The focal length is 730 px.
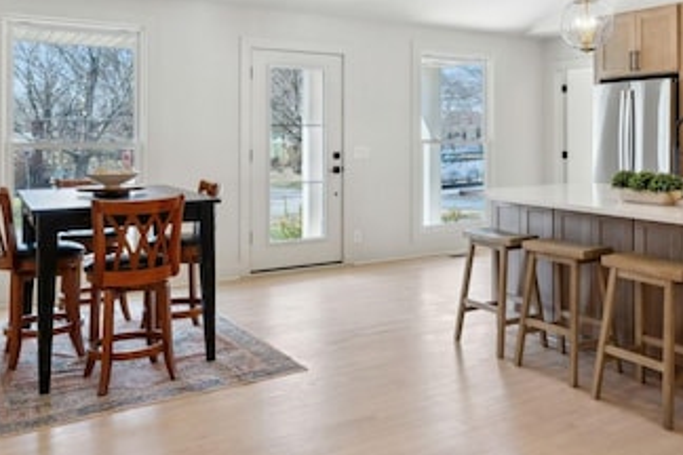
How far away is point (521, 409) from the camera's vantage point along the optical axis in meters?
3.28

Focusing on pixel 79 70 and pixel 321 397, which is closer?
pixel 321 397

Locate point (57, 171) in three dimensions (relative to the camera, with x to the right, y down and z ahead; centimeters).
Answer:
(-209, -45, 588)

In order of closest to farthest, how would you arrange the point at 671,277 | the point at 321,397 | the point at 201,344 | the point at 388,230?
1. the point at 671,277
2. the point at 321,397
3. the point at 201,344
4. the point at 388,230

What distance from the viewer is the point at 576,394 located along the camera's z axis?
11.2ft

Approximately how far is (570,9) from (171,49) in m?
3.41

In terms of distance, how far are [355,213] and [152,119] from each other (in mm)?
1988

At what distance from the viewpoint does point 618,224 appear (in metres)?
3.73

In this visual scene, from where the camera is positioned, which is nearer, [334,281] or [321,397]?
[321,397]

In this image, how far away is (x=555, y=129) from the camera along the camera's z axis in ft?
25.4

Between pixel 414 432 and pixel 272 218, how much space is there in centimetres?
376

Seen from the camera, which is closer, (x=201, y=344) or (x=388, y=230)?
(x=201, y=344)

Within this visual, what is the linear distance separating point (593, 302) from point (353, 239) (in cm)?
329

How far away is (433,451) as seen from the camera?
9.57 ft

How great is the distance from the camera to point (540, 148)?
7890mm

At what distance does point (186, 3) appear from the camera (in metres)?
6.08

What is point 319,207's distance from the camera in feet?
22.3

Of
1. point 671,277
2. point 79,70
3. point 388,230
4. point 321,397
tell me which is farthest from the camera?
point 388,230

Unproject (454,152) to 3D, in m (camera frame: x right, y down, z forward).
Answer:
(1.17, -0.77, 7.43)

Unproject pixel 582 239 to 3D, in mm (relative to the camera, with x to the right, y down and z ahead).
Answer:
(1356, 70, 3989)

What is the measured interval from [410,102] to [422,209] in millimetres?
1080

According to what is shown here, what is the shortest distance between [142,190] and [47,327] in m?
1.17

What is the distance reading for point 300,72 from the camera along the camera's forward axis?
663cm
